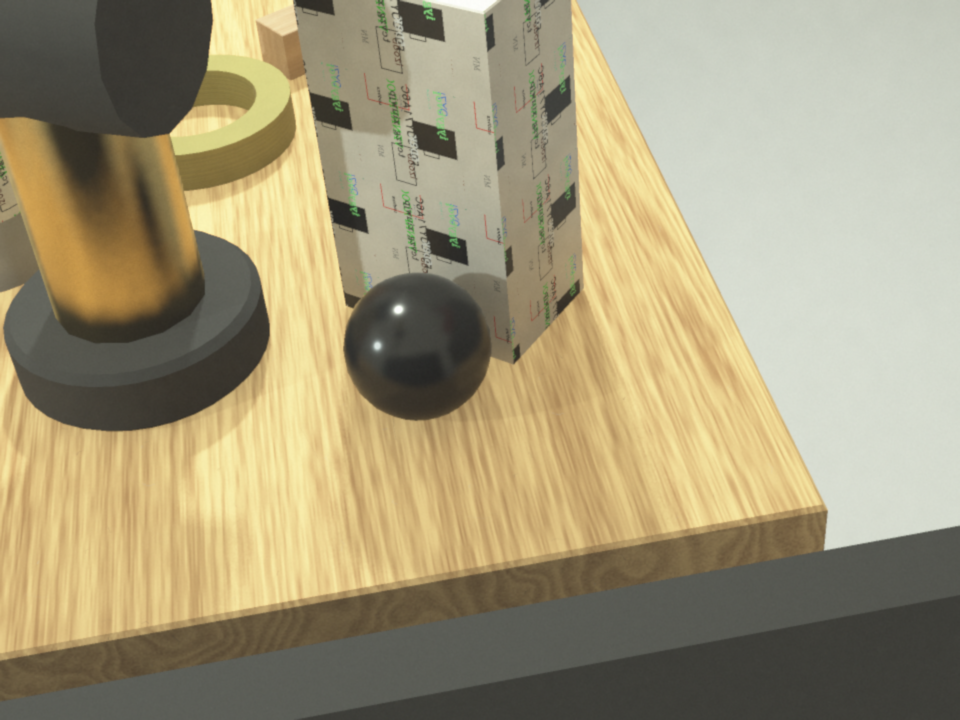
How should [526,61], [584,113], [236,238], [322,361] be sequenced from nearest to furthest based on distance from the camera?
[526,61]
[322,361]
[236,238]
[584,113]

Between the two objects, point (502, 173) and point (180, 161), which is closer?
point (502, 173)

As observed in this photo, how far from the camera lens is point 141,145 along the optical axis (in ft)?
2.105

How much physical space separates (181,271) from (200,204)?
0.159 m

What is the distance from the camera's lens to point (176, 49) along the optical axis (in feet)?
2.054

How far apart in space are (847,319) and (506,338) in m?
1.357

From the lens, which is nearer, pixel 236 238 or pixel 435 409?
pixel 435 409

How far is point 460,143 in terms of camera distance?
0.643 meters

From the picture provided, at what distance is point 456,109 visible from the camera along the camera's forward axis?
2.074 ft

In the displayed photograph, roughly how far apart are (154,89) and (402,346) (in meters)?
0.148

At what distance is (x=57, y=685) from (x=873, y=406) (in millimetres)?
1393

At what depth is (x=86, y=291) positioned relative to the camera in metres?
0.673

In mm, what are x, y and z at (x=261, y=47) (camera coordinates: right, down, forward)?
(-139, -199, 951)

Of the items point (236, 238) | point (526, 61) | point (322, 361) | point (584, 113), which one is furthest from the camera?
point (584, 113)

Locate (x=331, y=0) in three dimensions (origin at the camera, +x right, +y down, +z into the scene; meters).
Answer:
(-0.063, -0.153, 0.635)

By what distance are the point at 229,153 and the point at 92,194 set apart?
211 mm

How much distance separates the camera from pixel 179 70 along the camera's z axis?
631 mm

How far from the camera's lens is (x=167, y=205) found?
2.192 feet

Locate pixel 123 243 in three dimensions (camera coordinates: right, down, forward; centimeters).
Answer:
(-15.7, -5.1, 65.9)

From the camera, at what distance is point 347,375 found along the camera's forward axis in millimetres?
715

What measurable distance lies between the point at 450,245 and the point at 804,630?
378mm

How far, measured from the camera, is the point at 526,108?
646 mm

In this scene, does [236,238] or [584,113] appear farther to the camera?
[584,113]
